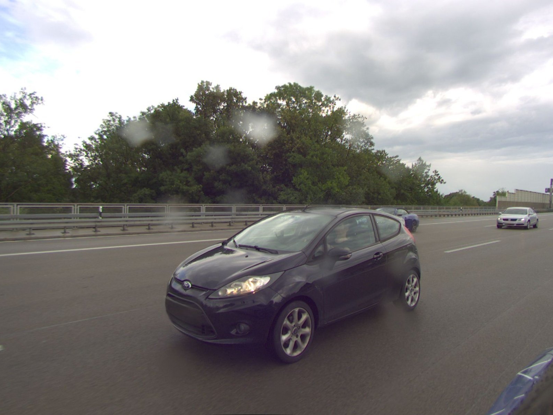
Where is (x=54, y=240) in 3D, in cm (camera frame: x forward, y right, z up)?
(1268, -855, -124)

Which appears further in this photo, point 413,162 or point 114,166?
point 413,162

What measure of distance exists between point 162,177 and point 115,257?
31181mm

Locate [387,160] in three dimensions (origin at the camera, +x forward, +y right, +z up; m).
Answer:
(48.08, 15.07, 6.19)

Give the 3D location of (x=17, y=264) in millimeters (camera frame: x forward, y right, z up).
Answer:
(7819, -6210, -1315)

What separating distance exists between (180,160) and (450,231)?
34.7 metres

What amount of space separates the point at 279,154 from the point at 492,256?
109 ft

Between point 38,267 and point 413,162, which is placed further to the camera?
point 413,162

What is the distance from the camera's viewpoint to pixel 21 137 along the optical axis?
4190 centimetres

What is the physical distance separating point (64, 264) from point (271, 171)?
35.5 metres

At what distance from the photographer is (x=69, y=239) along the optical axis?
13.4 metres

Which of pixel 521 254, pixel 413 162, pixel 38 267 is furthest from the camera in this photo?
pixel 413 162

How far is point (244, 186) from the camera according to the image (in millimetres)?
39418

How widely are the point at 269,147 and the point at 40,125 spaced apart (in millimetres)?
29981

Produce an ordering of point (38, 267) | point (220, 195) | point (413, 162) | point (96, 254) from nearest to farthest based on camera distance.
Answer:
point (38, 267) < point (96, 254) < point (220, 195) < point (413, 162)

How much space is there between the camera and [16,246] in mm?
11007

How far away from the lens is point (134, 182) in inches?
1671

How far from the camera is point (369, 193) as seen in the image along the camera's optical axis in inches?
1628

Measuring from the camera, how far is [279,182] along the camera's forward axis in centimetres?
4253

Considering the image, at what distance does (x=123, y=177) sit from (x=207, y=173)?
10005mm

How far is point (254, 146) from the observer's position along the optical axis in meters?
46.6

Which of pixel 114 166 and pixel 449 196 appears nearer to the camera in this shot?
pixel 114 166

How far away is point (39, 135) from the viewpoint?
4525 centimetres
